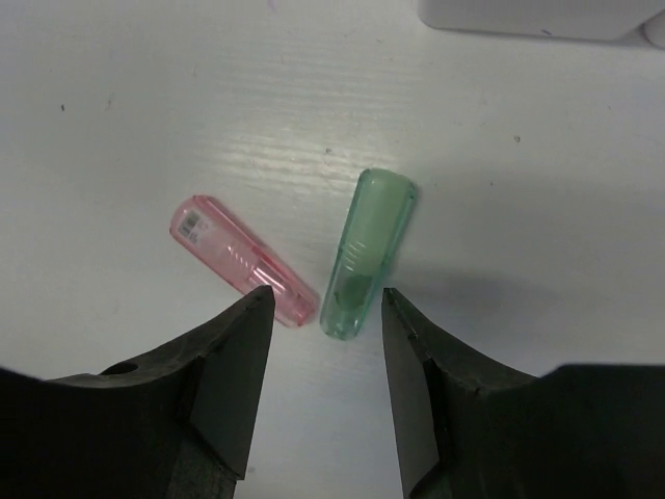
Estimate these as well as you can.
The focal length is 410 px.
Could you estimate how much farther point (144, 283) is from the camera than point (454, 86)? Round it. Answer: about 4 cm
